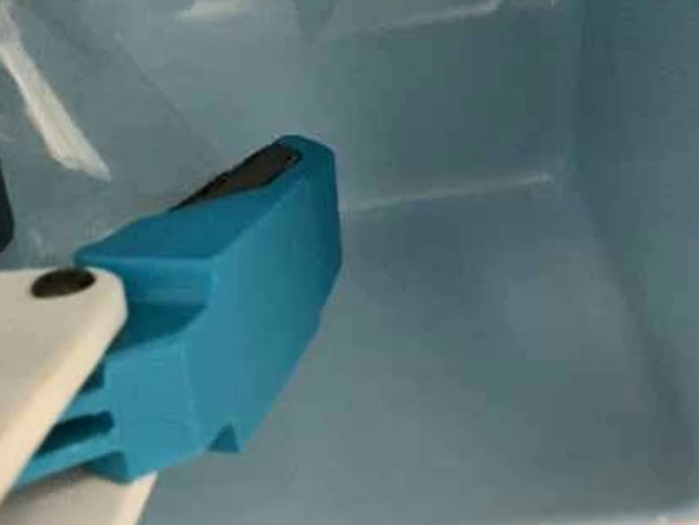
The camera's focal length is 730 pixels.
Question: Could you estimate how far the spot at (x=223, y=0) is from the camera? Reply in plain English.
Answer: Close to 20.2 cm.

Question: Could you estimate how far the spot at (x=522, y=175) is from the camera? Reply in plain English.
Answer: Close to 22.2 cm.

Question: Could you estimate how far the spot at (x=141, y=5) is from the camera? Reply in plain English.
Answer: Close to 20.4 cm.

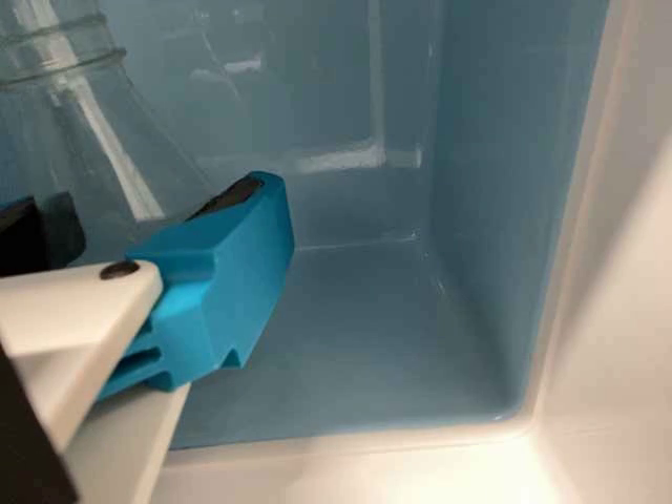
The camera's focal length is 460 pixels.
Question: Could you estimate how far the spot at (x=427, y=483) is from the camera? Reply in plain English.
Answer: Close to 12.8 cm.

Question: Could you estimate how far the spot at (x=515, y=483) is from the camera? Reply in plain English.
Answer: Close to 12.7 cm.

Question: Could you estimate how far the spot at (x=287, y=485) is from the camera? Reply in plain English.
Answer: Close to 12.6 cm.

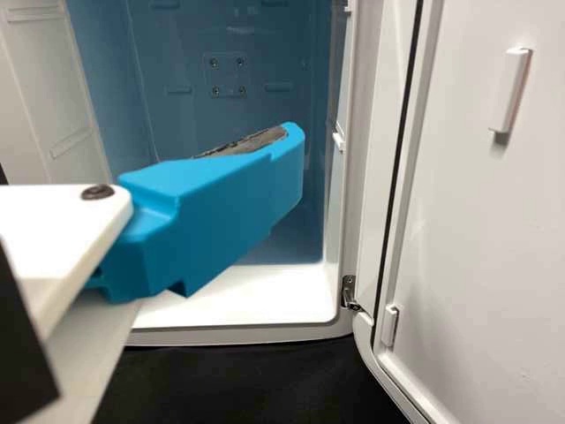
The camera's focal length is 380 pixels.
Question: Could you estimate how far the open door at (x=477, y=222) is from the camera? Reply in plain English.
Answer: Close to 19.9 cm.

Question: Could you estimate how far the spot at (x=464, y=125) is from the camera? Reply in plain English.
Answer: Close to 19.2 cm.

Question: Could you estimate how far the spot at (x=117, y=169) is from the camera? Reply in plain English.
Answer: Close to 37.6 cm.

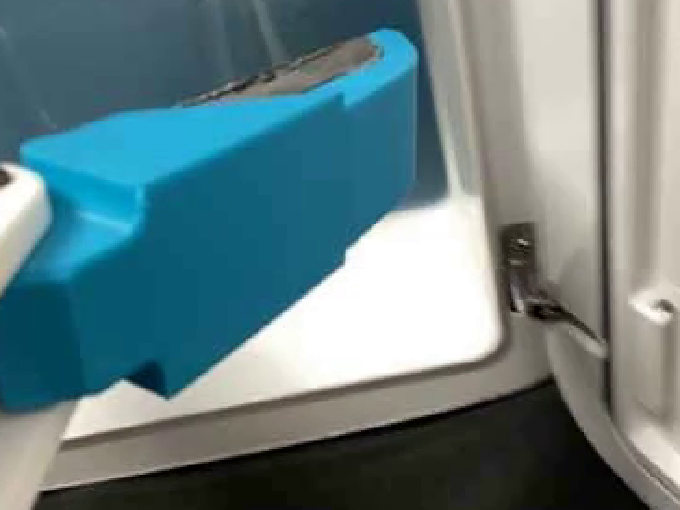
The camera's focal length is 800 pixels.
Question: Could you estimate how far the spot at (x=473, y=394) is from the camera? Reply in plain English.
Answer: Close to 26.8 cm.

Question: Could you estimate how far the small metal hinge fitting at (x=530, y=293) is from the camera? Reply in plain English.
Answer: Close to 22.9 cm.

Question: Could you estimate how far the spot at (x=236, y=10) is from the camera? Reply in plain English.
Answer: Close to 38.9 cm.

